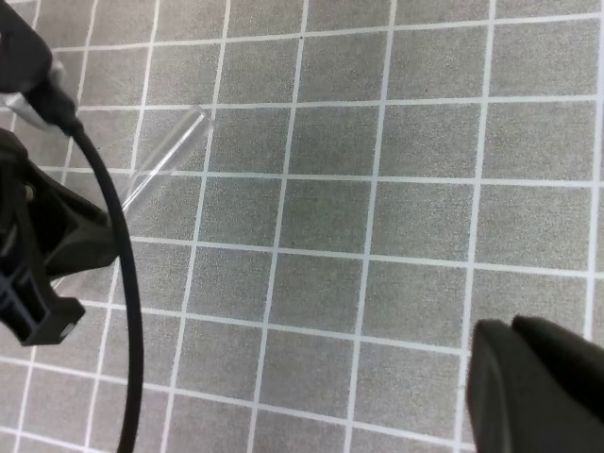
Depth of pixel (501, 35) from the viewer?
0.270 meters.
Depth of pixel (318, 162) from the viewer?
0.293 meters.
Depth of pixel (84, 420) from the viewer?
0.315 meters.
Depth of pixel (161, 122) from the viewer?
0.331 meters.
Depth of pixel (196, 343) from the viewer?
0.299 meters.
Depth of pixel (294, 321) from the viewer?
0.283 meters.
